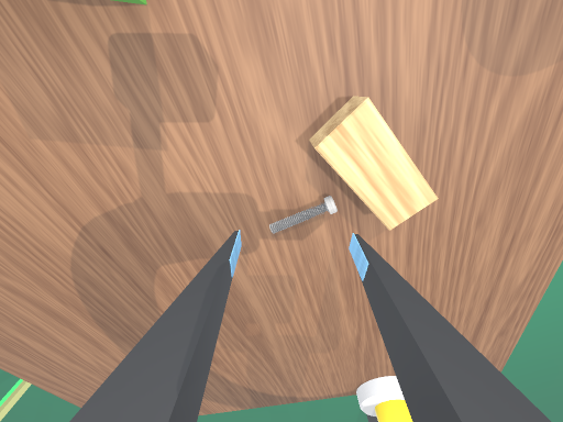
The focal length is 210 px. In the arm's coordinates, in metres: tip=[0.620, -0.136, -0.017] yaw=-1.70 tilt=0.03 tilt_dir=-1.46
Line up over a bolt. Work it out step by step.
Bolt: pixel (305, 215)
Spot straight below the gripper: (293, 219)
Offset right in the image ≈ 0.009 m
Offset up in the image ≈ 0.003 m
Image right, in the arm's axes = (cos(yaw), sin(yaw)) = (cos(-1.70), sin(-1.70)) = (-0.129, -0.992)
Image up, in the arm's axes = (-sin(yaw), cos(yaw)) = (0.992, -0.129)
Move = offset right × image right + offset up × image up = 0.009 × (-0.129, -0.992) + 0.003 × (0.992, -0.129) = (0.002, -0.009) m
Target = tip + move = (0.620, -0.136) + (0.002, -0.009) = (0.622, -0.145) m
Length of the move = √(0.002² + (-0.009)²) = 0.009 m
Lined up before moving (within 0.02 m)? 0.009 < 0.02, so yes
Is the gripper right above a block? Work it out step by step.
Block: pixel (373, 162)
Spot straight below the gripper: (293, 219)
Offset right in the image ≈ 0.040 m
Offset up in the image ≈ 0.047 m
Image right, in the arm's axes = (cos(yaw), sin(yaw)) = (cos(-1.70), sin(-1.70)) = (-0.129, -0.992)
Image up, in the arm's axes = (-sin(yaw), cos(yaw)) = (0.992, -0.129)
Move = offset right × image right + offset up × image up = 0.040 × (-0.129, -0.992) + 0.047 × (0.992, -0.129) = (0.041, -0.046) m
Target = tip + move = (0.620, -0.136) + (0.041, -0.046) = (0.661, -0.182) m
Length of the move = √(0.041² + (-0.046)²) = 0.062 m
Lined up (within 0.02 m)? 0.062 ≥ 0.02, so no
